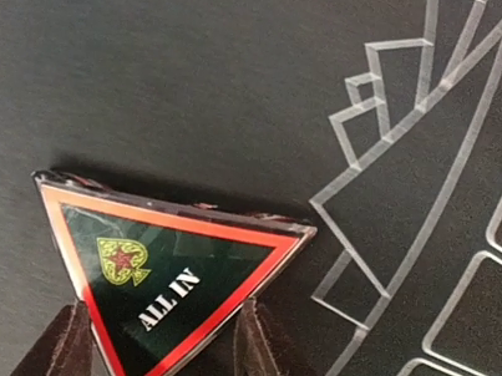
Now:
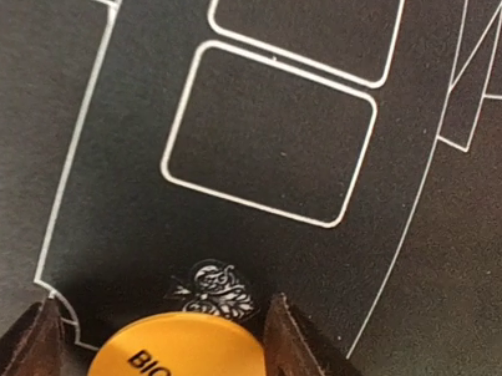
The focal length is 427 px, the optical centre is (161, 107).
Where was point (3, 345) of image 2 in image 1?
on the gripper
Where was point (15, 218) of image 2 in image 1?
out of view
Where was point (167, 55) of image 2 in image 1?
[387, 366]
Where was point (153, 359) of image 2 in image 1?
out of view
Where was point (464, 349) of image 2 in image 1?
out of view
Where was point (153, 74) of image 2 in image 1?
out of view
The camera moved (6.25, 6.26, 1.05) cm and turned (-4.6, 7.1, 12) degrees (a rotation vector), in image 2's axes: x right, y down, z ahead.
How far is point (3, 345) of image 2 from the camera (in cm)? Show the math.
In image 1: it moves with the camera, so can't triangulate
Depth by eye ≈ 7.0 cm
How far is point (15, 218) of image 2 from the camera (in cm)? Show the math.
In image 1: out of view, so can't triangulate
Depth by eye ≈ 9.7 cm
